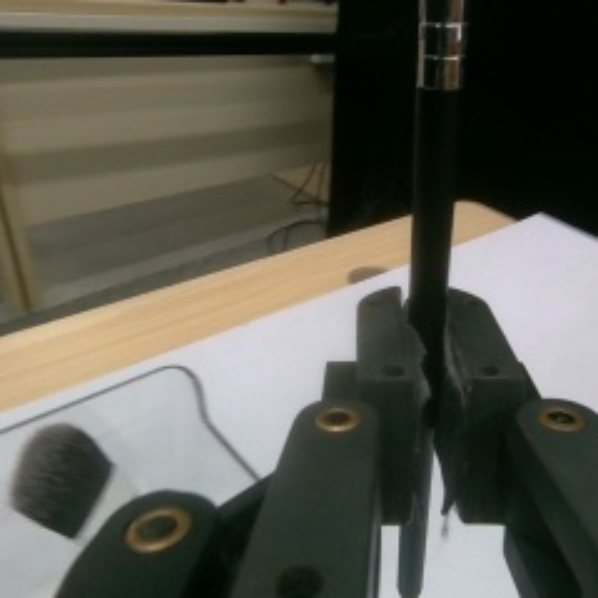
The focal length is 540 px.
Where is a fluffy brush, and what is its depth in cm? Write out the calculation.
Location: (61, 474)
Endpoints: (20, 456), (98, 495)
Apparent size = sqrt((98 - 20)^2 + (495 - 456)^2) = 87 px
Actual size: about 1.9 cm
Distance = focal length * actual size / apparent size = 540 * 1.9 / 87 = 11.8 cm
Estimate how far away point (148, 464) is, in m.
0.187
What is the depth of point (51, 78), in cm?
117.1
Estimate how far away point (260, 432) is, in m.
0.301
